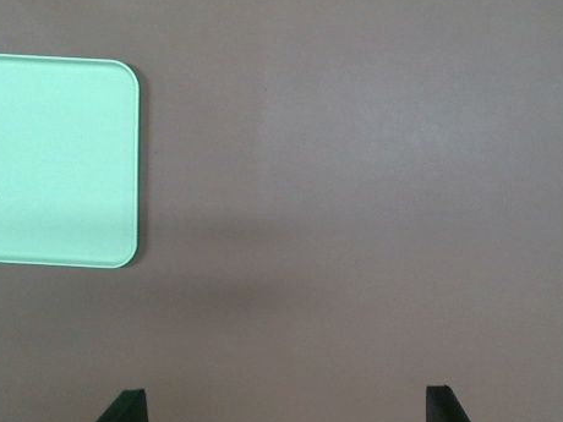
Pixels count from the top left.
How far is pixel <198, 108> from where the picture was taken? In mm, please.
About 616 millimetres.
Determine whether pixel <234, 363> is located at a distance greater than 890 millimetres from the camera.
no
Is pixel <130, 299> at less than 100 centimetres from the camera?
yes
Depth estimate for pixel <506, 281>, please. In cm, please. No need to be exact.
60 centimetres.
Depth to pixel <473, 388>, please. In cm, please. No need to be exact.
The depth is 62 centimetres.
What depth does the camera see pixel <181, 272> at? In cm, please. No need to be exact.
Its depth is about 64 centimetres.
